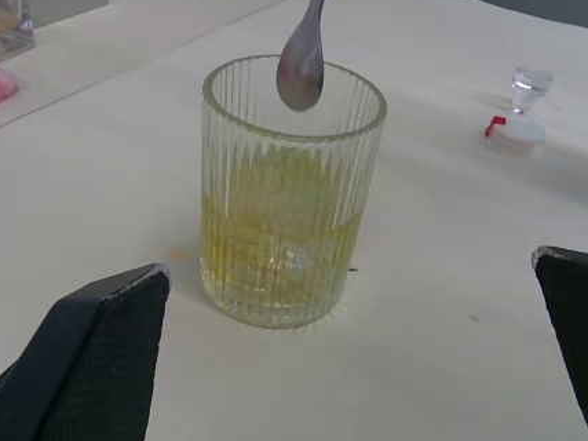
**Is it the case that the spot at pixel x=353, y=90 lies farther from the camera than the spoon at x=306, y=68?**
yes

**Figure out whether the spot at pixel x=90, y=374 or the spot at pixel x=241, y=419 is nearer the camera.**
the spot at pixel x=90, y=374

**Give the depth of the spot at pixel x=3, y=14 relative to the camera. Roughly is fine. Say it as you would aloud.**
three hundred seventy-four millimetres

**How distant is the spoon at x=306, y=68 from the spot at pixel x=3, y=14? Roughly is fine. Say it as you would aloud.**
three hundred four millimetres

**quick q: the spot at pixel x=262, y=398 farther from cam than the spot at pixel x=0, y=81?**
no

